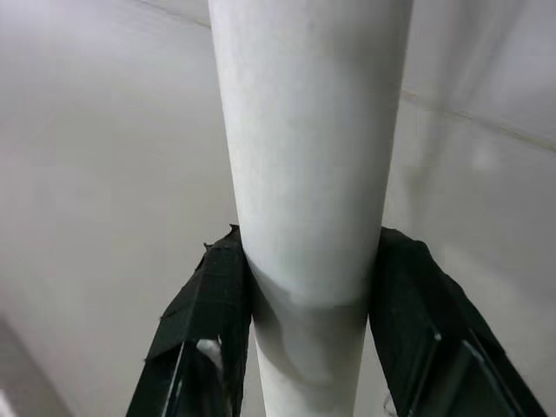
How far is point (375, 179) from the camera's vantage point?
68 millimetres

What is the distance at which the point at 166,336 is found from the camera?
0.214 ft

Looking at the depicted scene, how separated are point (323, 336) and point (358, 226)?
2.9cm

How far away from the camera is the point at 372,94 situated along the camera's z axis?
0.060m

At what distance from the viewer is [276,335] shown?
0.280ft

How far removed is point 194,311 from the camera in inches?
2.59

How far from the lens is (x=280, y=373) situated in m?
0.094

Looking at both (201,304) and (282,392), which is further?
(282,392)

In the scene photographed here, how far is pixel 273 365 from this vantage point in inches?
3.68

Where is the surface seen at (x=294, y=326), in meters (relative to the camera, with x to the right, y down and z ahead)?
(0.003, 0.027, 0.081)

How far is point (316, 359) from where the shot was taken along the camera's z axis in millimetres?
87

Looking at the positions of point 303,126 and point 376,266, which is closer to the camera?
point 303,126

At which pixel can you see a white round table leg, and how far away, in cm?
[308,129], 6.1 cm

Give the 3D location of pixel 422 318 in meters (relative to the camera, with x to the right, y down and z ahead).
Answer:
(0.025, 0.020, 0.063)

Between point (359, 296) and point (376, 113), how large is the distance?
0.135 ft
